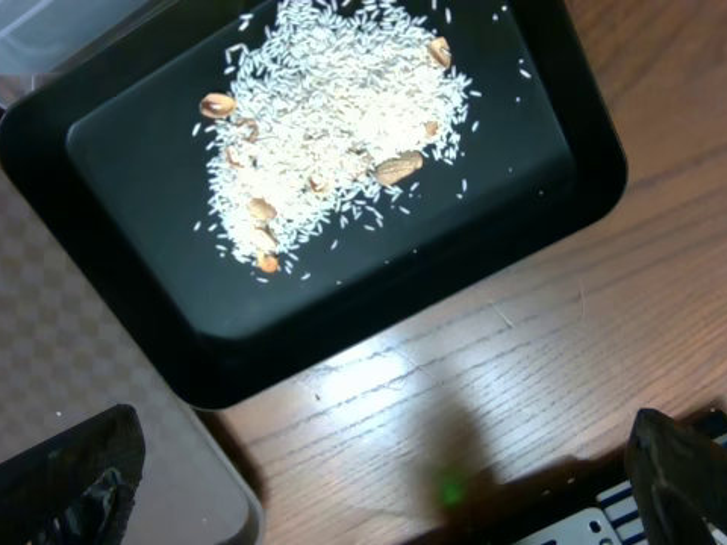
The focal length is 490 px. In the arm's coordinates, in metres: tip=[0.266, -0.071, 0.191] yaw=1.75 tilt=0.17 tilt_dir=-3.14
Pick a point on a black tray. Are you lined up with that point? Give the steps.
Black tray: pixel (102, 156)
Spot straight below the gripper: (370, 239)
Offset right in the picture ~ -0.151 m
Offset up in the picture ~ 0.049 m
Picture right, in the arm's axes = (cos(yaw), sin(yaw)) = (cos(1.75), sin(1.75)) = (-0.178, 0.984)
Picture up, in the arm's axes = (-sin(yaw), cos(yaw)) = (-0.984, -0.178)
Move = offset right * picture right + offset up * picture up = -0.151 * (-0.178, 0.984) + 0.049 * (-0.984, -0.178) = (-0.021, -0.157) m
Goal = tip + move = (0.266, -0.071) + (-0.021, -0.157) = (0.245, -0.228) m
Distance to move = sqrt((-0.021)**2 + (-0.157)**2) = 0.158 m
Lined up (within 0.02 m)? 0.158 >= 0.02, so no
